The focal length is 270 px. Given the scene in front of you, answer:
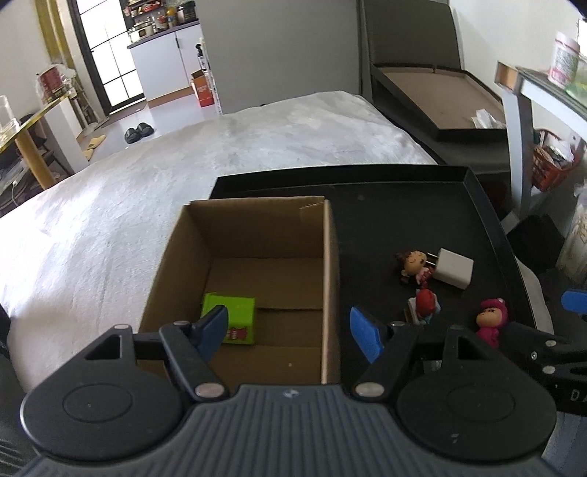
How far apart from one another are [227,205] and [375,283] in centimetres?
18.4

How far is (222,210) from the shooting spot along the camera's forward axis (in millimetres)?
278

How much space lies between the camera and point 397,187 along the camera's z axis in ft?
1.263

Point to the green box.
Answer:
(234, 311)

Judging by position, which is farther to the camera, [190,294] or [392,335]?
[190,294]

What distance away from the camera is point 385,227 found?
1.135ft

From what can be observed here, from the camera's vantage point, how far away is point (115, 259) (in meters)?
0.373

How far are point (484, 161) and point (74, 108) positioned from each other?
3.329 m

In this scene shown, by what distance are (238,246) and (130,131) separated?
2.017 metres

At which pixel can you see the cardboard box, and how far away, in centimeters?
(330, 277), 20.6 centimeters

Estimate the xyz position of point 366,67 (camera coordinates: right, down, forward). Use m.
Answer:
(0.485, -1.106, 1.385)

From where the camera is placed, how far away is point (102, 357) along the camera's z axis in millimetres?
71

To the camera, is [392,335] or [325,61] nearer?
[392,335]

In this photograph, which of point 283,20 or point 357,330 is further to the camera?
point 283,20

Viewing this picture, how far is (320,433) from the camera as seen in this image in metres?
0.046

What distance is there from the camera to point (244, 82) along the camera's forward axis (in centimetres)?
137.6

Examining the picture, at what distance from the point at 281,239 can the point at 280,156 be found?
25.5cm

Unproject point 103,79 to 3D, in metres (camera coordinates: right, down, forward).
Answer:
(-2.076, -1.866, 2.104)

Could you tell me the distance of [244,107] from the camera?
1.498m
